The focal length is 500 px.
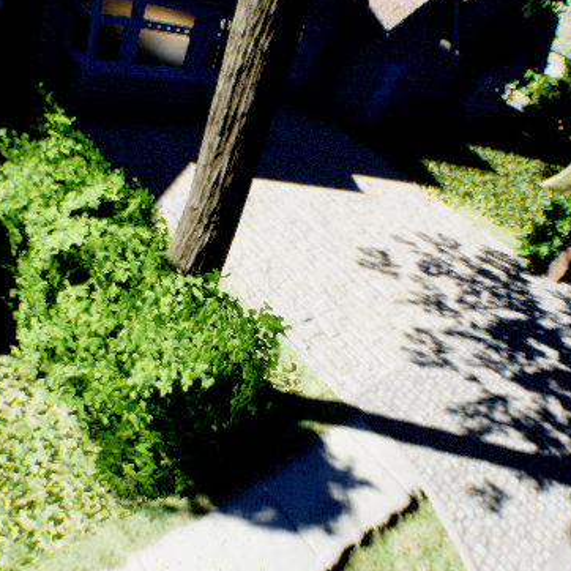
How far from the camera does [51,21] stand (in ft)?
35.5

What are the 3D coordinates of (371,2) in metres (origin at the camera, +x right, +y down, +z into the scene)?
(2.62, -8.98, 17.18)

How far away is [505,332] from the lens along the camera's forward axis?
11258 mm

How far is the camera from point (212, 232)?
488 cm

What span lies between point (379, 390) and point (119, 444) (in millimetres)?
4525

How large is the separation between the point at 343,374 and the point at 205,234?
4.00 m

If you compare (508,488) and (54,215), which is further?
(508,488)

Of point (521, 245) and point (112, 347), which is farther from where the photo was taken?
point (521, 245)

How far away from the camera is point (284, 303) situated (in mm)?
8834

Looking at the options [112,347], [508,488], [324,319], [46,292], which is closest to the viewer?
[112,347]

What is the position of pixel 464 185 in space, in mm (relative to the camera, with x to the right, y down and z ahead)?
(6142, -3435, 18770)

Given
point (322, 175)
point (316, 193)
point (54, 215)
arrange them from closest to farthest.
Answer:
point (54, 215) → point (316, 193) → point (322, 175)

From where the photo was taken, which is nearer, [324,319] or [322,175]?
[324,319]

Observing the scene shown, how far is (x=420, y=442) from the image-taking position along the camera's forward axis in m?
7.40

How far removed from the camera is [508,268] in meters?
14.2

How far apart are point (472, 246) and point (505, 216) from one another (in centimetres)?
378

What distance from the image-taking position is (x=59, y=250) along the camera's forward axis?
417cm

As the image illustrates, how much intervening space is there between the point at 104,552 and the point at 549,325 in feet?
36.6

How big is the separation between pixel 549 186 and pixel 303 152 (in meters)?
13.1

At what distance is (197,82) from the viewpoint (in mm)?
13253

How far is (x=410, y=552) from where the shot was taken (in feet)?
19.1

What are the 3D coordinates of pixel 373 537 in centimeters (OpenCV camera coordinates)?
(98, 290, 576)

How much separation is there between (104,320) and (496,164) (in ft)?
71.8
